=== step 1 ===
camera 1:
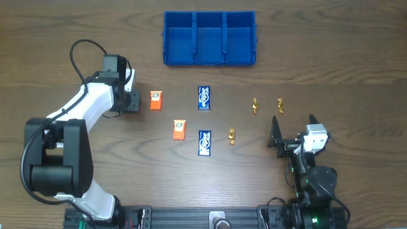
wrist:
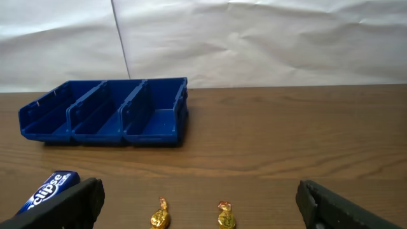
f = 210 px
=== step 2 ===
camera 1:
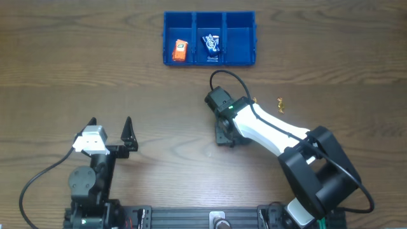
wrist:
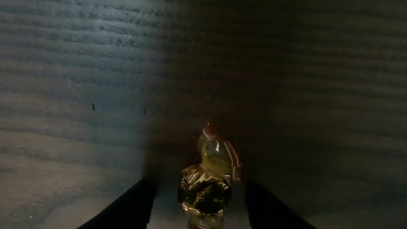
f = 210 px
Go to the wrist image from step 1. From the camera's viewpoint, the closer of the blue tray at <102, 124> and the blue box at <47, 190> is the blue box.
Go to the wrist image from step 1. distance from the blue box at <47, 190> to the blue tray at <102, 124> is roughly 19 cm
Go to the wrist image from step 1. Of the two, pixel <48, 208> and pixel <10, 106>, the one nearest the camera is pixel <48, 208>.
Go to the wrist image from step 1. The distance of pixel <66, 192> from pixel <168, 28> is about 52 cm.
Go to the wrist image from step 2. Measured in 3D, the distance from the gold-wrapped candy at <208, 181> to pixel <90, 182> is 6 cm.
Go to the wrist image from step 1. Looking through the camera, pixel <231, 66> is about 57 cm away.
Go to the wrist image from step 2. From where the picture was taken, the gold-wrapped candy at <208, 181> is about 8 cm away.
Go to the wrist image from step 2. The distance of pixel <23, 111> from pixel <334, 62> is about 12 cm.
